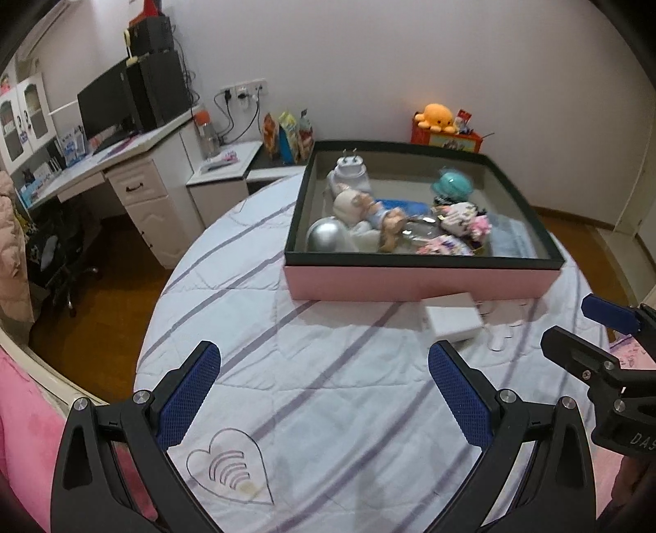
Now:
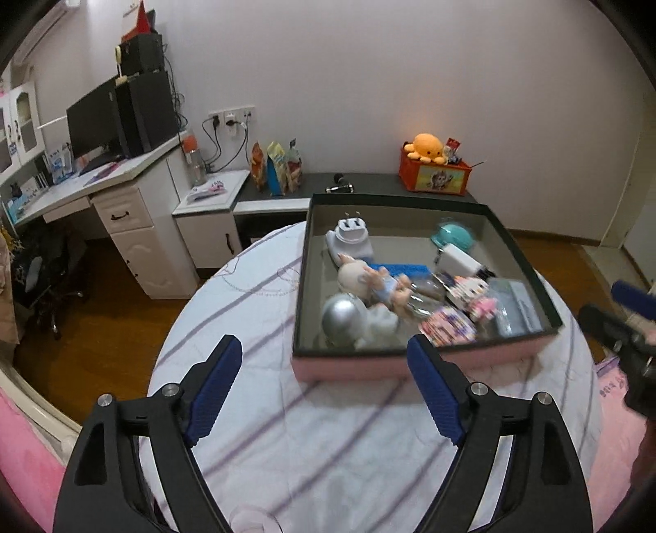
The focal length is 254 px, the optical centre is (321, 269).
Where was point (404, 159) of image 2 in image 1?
[415, 129]
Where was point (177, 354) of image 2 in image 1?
[180, 282]
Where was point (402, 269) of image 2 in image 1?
[399, 204]
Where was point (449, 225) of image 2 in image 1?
[450, 173]
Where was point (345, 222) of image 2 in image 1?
[344, 159]
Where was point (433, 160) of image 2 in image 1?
[443, 129]
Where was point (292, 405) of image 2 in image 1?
[285, 322]
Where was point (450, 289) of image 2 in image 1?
[445, 218]
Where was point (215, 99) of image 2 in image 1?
[226, 76]
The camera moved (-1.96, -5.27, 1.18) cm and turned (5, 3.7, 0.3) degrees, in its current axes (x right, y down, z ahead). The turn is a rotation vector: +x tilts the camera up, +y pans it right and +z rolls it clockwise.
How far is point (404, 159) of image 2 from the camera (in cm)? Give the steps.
In image 1: (415, 129)
Lens distortion: too large to triangulate
Estimated depth ≈ 113.2 cm
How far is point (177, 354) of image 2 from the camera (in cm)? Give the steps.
In image 1: (180, 282)
Lens distortion: too large to triangulate
Estimated depth ≈ 22.3 cm
